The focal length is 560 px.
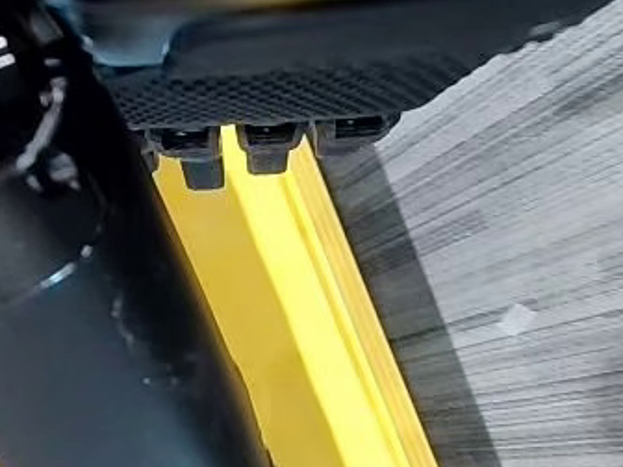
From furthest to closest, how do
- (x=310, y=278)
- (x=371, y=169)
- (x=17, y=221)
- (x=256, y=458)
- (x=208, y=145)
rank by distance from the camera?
(x=371, y=169) > (x=310, y=278) > (x=208, y=145) > (x=256, y=458) > (x=17, y=221)

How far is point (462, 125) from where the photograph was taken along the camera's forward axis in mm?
777

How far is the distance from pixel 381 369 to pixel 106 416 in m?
0.618

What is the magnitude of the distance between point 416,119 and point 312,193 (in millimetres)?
213

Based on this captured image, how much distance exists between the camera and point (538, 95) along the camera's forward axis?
2.340ft

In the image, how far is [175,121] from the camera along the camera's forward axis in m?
0.079

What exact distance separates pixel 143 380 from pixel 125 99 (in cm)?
3.4

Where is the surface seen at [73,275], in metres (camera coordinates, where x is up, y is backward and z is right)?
(-0.004, -0.053, -0.024)

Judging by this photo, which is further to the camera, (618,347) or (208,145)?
(618,347)

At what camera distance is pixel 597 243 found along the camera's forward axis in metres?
0.691

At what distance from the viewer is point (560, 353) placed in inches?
28.85

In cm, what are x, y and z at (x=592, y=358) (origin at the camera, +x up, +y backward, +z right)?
(-14.9, -71.0, 32.2)

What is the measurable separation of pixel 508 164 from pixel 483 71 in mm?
114

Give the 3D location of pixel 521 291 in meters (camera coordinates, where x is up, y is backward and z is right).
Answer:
(-0.076, -0.754, 0.256)

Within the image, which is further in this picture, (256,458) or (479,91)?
(479,91)

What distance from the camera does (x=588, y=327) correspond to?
709mm

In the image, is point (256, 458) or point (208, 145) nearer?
point (256, 458)

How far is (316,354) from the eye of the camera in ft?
2.252

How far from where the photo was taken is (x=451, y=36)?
0.204 feet

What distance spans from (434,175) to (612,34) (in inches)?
9.16

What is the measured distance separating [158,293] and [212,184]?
0.087 metres

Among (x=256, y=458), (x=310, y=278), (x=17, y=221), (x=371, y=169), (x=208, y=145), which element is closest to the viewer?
(x=17, y=221)

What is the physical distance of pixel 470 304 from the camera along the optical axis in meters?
0.802
